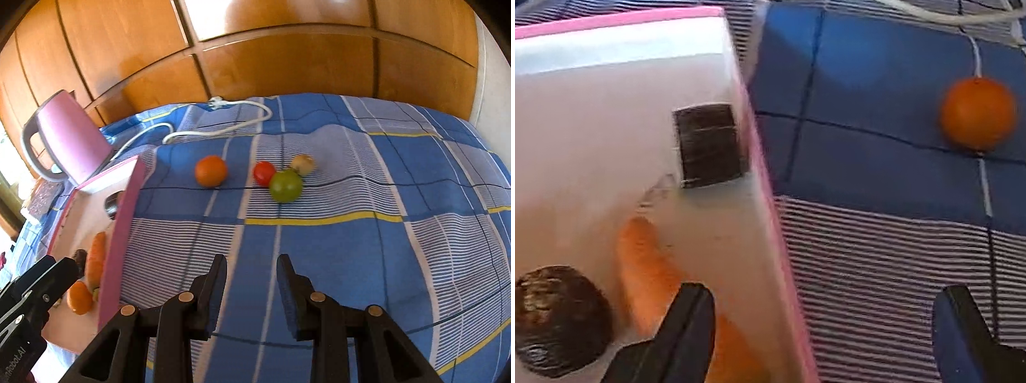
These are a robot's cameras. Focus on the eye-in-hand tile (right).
Operator: If you measured from the camera, would the carrot at (730, 368) or the orange at (977, 113) be closer?
Robot: carrot
Operator: need width of the orange at (977, 113)
[metres] A rough figure will do.
Robot: 0.04
Operator: Please estimate how far the orange at (977, 113) lies from the dark brown round fruit at (555, 318). [metres] A rough figure will do.
Robot: 0.21
